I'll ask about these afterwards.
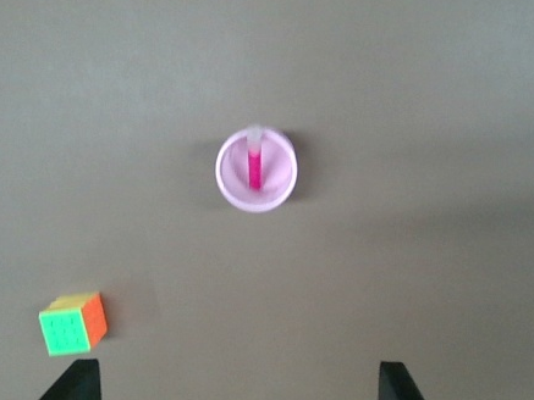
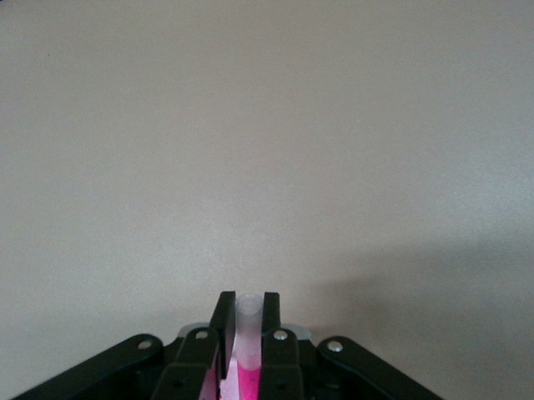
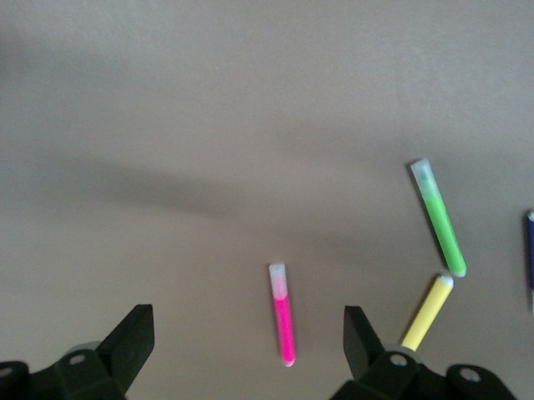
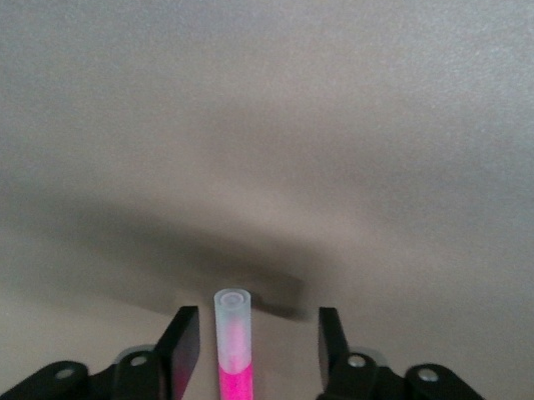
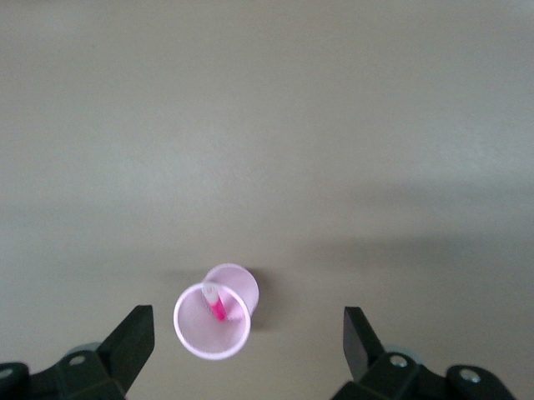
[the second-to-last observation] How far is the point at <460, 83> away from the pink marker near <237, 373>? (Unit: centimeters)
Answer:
14.8cm
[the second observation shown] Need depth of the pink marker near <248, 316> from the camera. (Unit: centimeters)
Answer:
15.4cm
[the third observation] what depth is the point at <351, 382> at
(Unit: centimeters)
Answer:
8.7cm
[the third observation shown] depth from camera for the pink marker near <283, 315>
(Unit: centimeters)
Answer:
34.5cm
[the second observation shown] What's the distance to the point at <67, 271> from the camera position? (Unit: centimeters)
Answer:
31.2cm
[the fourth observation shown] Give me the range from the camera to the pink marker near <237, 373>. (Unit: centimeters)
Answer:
17.3cm
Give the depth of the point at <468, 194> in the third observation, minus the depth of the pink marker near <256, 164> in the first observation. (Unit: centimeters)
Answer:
-26.1cm
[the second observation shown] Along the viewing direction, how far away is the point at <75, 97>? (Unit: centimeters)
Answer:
34.3cm
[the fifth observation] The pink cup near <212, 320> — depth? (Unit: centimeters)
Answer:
44.7cm
